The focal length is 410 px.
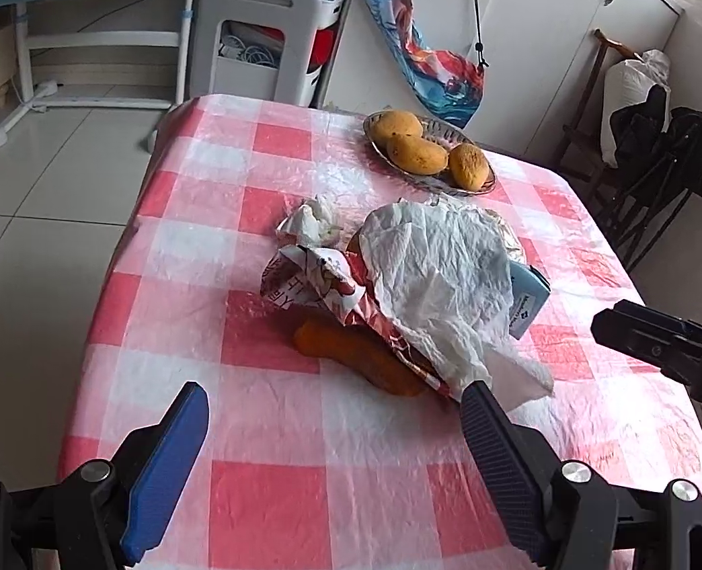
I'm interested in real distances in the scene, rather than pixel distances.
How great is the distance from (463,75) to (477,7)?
22.8 cm

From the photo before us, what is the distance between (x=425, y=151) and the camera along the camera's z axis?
0.380 m

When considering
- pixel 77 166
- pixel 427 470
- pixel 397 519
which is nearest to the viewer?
pixel 397 519

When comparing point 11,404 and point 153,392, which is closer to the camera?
point 153,392

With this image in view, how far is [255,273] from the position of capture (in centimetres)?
26.6

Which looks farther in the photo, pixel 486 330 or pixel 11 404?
pixel 11 404

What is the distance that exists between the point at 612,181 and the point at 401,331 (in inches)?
49.00

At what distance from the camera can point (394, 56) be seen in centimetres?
107.7

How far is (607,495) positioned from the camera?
0.064m

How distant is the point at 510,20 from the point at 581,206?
0.920 m

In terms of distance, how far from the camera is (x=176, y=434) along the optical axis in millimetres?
90

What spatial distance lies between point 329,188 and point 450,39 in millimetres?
1021

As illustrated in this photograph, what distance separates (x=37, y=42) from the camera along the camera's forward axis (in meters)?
0.853

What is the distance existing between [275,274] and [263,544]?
14.4cm

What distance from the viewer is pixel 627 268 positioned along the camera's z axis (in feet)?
3.865

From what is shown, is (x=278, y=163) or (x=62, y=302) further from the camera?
(x=62, y=302)

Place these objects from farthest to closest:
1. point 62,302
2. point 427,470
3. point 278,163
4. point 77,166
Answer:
point 77,166
point 62,302
point 278,163
point 427,470

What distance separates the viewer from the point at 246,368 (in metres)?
0.219

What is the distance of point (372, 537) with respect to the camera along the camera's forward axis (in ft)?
0.571

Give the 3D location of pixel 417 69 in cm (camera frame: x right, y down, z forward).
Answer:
(20.1, -62.8, 108.5)

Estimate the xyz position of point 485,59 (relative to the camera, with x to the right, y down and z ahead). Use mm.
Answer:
(434, -713, 1129)

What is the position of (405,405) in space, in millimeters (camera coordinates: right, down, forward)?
(32, 70, 231)

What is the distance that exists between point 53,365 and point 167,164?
1.665 ft
